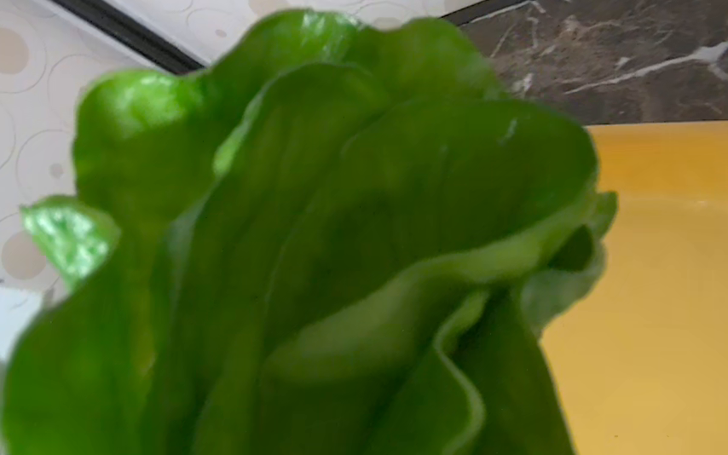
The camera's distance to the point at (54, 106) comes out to 71.5 centimetres.
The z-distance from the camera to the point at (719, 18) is 44.3 centimetres.
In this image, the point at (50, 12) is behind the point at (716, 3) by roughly 26.2 centimetres.
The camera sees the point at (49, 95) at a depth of 71.0 centimetres.
